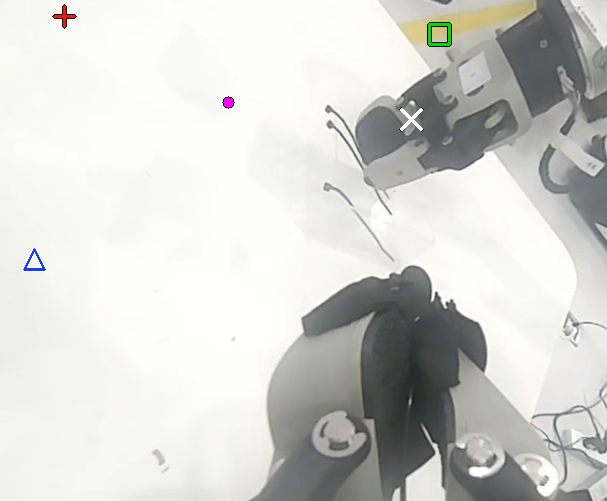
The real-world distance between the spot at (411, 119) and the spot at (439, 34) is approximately 231.9 centimetres.
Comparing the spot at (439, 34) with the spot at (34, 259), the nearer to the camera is the spot at (34, 259).
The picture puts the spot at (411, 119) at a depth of 34.5 centimetres.
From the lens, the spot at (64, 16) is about 37.3 centimetres away.
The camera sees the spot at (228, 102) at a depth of 40.9 centimetres.
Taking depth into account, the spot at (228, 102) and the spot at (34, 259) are 18.8 centimetres apart.
